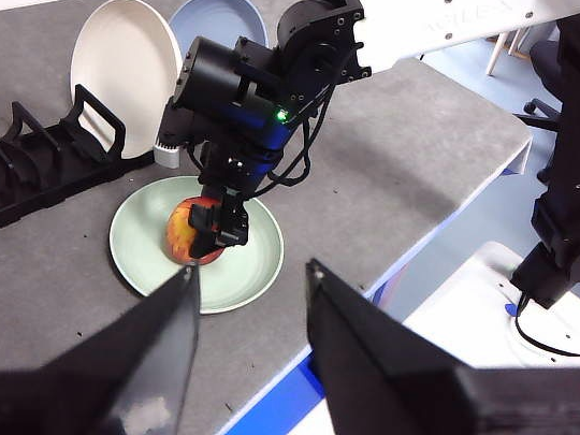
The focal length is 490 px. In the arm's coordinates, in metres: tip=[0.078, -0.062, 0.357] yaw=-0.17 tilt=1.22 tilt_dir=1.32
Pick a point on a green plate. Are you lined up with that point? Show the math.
Green plate: pixel (240, 276)
Spot straight below the gripper: below the picture
Gap right in the picture ~ 0.054 m
Gap up in the picture ~ 0.272 m
Picture right, in the arm's axes = (cos(yaw), sin(yaw)) = (cos(-0.17), sin(-0.17)) = (0.986, -0.169)
Picture up, in the arm's axes = (-sin(yaw), cos(yaw)) = (0.169, 0.986)
Move = gap right * picture right + gap up * picture up = 0.054 * (0.986, -0.169) + 0.272 * (0.169, 0.986) = (0.099, 0.259) m
New position = tip + move = (0.078, -0.062) + (0.099, 0.259) = (0.177, 0.197) m
Distance to move = sqrt(0.099**2 + 0.259**2) = 0.277 m
Lined up (within 0.02 m)? 0.277 >= 0.02, so no
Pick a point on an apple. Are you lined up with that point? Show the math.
Apple: pixel (179, 235)
Spot straight below the gripper: below the picture
Gap right in the picture ~ -0.019 m
Gap up in the picture ~ 0.273 m
Picture right, in the arm's axes = (cos(yaw), sin(yaw)) = (cos(-0.17), sin(-0.17)) = (0.986, -0.169)
Picture up, in the arm's axes = (-sin(yaw), cos(yaw)) = (0.169, 0.986)
Move = gap right * picture right + gap up * picture up = -0.019 * (0.986, -0.169) + 0.273 * (0.169, 0.986) = (0.027, 0.272) m
New position = tip + move = (0.078, -0.062) + (0.027, 0.272) = (0.105, 0.210) m
Distance to move = sqrt(0.027**2 + 0.272**2) = 0.273 m
Lined up (within 0.02 m)? 0.273 >= 0.02, so no
